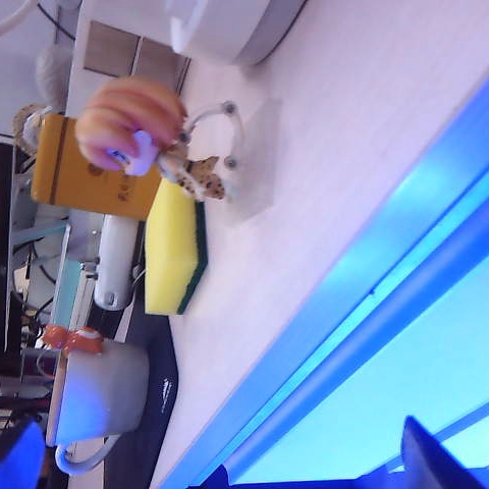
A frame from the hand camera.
### Would shifting the gripper slightly leftward, as seen by the camera, bring it nearer to the white cup?
Yes.

### If this photo were mirrored left-to-right, would the sponge then appear to the right of the white cup?
No.

### Would at least one of these be false in the camera view: 'the sponge is right of the gripper', 'the gripper is left of the sponge'?
Yes.

